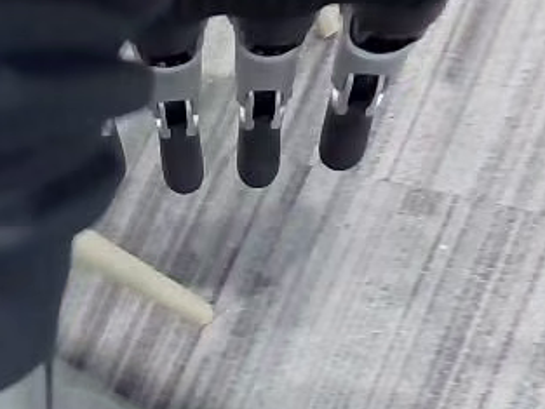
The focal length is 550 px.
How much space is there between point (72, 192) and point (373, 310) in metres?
0.474

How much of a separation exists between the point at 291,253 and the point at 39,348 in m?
0.503

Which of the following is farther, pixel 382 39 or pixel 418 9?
pixel 382 39

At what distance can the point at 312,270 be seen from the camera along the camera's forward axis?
1.790ft

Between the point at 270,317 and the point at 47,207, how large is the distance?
0.494 meters

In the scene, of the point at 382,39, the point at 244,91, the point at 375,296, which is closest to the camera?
the point at 382,39

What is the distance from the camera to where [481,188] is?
528mm

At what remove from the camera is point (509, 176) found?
52.5cm

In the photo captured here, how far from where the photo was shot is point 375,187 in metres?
0.563

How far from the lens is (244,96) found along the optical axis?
16.9 cm

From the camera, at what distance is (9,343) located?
0.193 feet

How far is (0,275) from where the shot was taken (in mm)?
55

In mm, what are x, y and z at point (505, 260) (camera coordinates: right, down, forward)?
(189, 49, 496)

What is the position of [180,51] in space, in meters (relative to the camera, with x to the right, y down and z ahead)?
(-0.024, -0.039, 0.147)

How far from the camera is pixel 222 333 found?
547 millimetres

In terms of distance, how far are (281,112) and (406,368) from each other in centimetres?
36.2

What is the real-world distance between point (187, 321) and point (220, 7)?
1.635 ft

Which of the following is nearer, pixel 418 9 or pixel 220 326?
pixel 418 9

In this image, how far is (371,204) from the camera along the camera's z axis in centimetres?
55.7

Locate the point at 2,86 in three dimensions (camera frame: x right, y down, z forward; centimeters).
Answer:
(-2.5, -1.1, 4.9)

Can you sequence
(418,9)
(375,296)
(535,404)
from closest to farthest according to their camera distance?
1. (418,9)
2. (535,404)
3. (375,296)

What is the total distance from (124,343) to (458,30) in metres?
0.464

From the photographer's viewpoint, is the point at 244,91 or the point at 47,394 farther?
the point at 244,91
